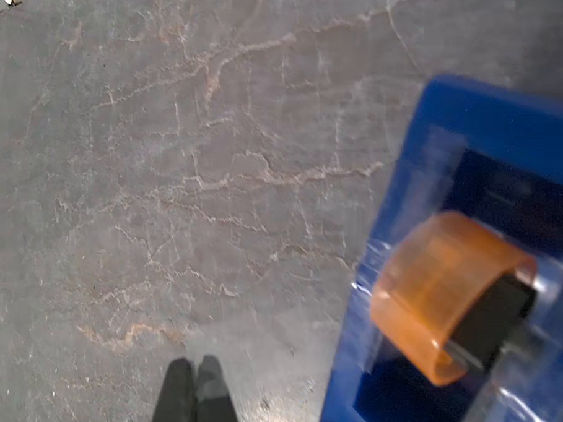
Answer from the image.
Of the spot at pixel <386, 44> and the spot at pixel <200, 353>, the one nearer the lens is the spot at pixel <386, 44>.
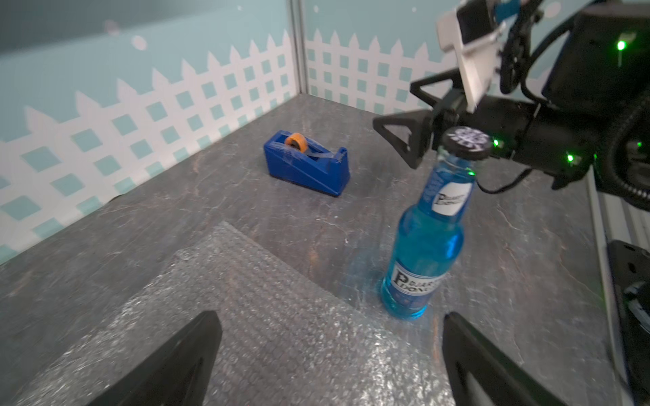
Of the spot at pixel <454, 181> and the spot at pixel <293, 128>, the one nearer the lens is the spot at pixel <454, 181>.
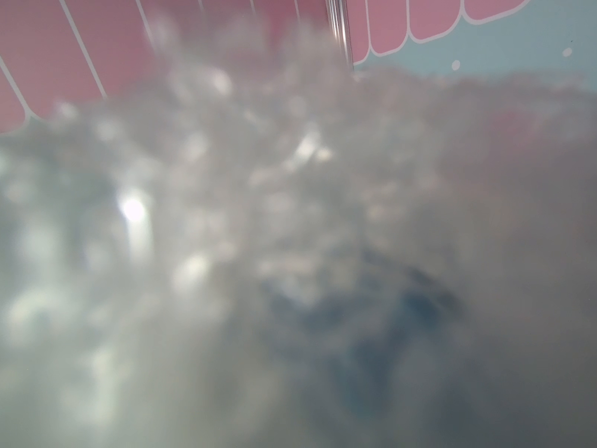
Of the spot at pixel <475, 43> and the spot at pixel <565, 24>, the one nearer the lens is the spot at pixel <565, 24>.
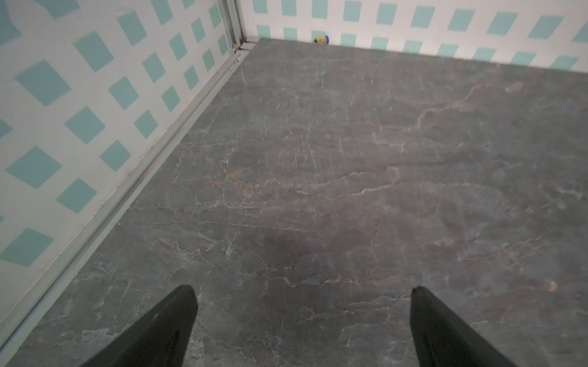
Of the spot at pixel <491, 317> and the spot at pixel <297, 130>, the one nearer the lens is the spot at pixel <491, 317>.
